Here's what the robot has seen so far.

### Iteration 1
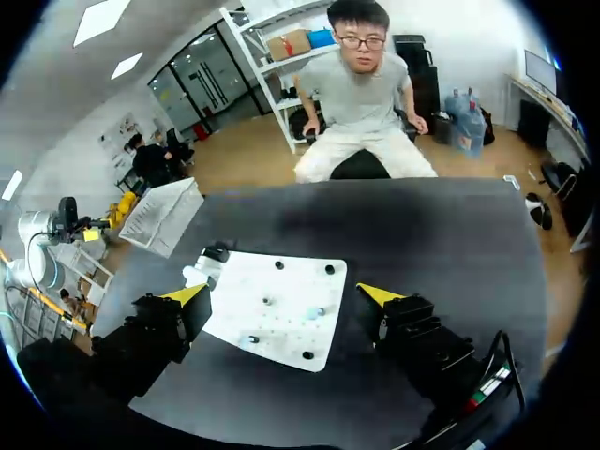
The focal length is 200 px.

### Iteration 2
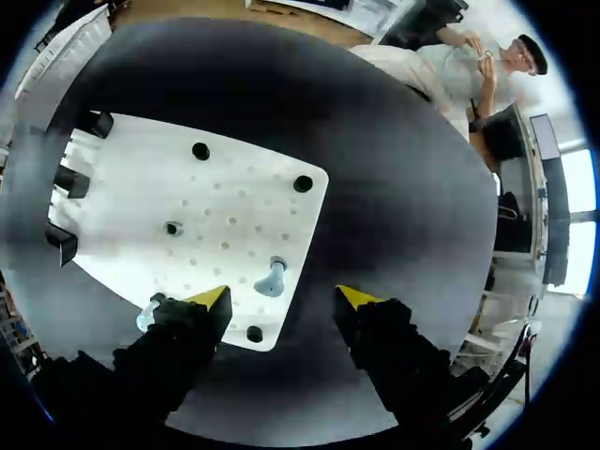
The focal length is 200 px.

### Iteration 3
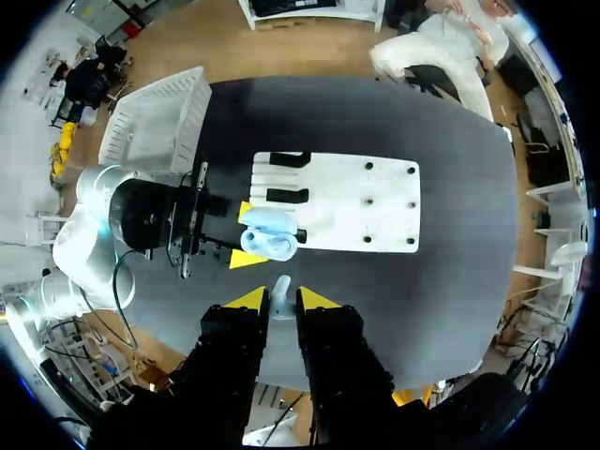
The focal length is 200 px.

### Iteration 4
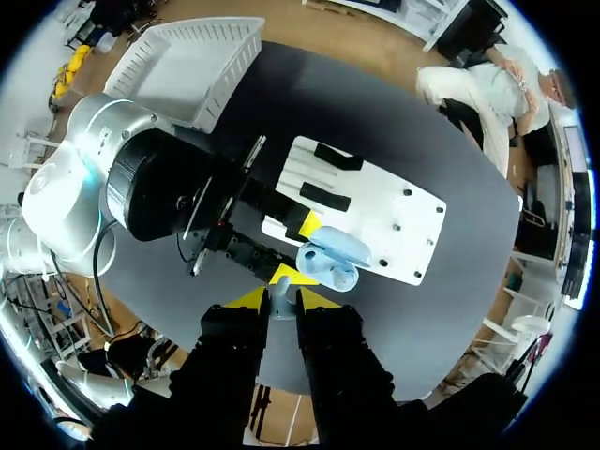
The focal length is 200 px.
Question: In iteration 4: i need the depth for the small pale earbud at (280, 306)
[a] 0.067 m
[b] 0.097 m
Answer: [b]

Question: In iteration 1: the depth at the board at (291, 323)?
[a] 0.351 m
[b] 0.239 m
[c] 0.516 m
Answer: [b]

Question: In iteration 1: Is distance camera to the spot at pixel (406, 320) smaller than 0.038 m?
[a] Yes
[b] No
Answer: [b]

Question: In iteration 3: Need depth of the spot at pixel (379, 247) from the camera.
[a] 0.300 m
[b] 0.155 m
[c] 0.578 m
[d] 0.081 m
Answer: [a]

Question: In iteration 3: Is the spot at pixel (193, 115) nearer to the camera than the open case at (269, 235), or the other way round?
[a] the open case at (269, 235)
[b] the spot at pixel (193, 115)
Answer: [a]

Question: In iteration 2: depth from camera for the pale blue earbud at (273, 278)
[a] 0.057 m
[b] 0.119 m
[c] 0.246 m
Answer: [b]

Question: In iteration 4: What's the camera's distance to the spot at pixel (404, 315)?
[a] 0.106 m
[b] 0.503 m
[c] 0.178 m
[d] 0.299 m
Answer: [d]

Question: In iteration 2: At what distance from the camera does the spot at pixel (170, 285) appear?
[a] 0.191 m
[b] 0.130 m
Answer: [b]

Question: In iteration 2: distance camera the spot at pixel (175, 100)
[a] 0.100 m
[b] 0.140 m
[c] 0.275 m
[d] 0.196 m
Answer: [b]

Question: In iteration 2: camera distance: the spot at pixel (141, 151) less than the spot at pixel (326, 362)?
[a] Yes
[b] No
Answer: [a]

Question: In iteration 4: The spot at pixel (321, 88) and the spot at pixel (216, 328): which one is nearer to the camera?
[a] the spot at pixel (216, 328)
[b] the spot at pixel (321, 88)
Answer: [a]

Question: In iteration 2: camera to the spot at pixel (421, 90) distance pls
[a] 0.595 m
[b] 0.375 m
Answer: [a]

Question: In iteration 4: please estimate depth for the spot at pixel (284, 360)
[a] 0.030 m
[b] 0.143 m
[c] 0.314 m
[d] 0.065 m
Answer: [c]

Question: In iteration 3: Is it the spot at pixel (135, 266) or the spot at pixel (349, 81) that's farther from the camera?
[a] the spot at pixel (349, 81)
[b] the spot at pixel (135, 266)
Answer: [b]

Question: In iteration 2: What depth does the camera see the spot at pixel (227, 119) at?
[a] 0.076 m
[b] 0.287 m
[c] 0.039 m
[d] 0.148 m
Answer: [d]

